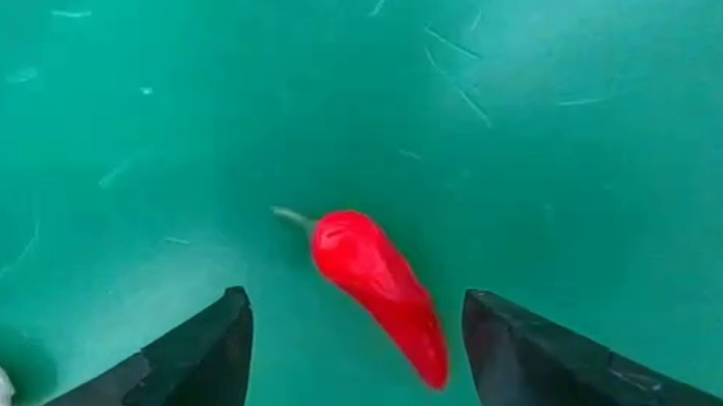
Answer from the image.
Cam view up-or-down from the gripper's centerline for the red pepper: up
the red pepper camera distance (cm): 10.8
